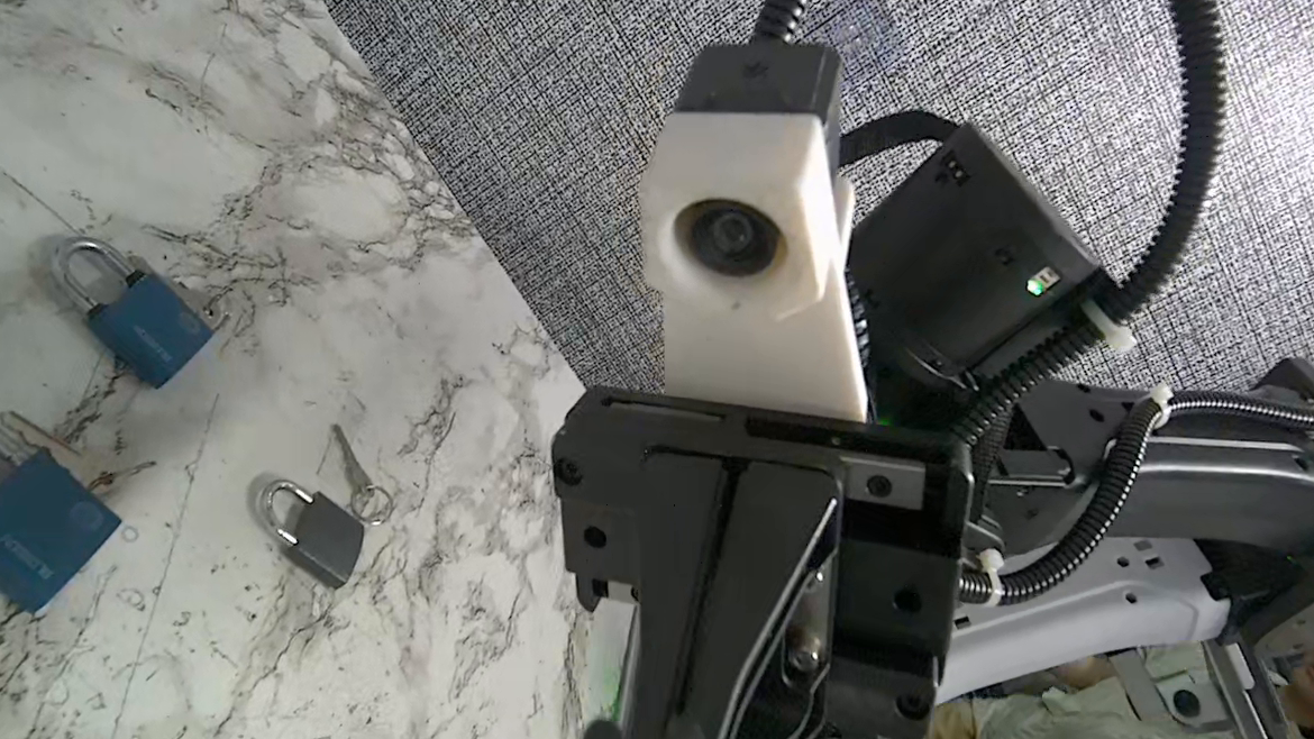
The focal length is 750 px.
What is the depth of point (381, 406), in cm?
42.7
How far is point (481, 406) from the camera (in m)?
0.516
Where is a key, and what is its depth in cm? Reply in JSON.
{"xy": [373, 501], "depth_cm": 38.6}
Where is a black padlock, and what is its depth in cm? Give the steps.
Pixel: (321, 548)
Edges: (261, 494), (355, 562)
Apparent size = √((355 - 261)² + (562 - 494)²) = 116 px
True size ≈ 5.0 cm
Depth = focal length × true size / apparent size = 750 × 5.0 / 116 = 32.3 cm
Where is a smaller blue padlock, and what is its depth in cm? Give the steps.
Pixel: (148, 324)
Edges: (94, 331), (153, 273)
Apparent size = √((153 - 94)² + (331 - 273)²) = 83 px
True size ≈ 3.1 cm
Depth = focal length × true size / apparent size = 750 × 3.1 / 83 = 28.0 cm
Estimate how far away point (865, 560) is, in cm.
18.2
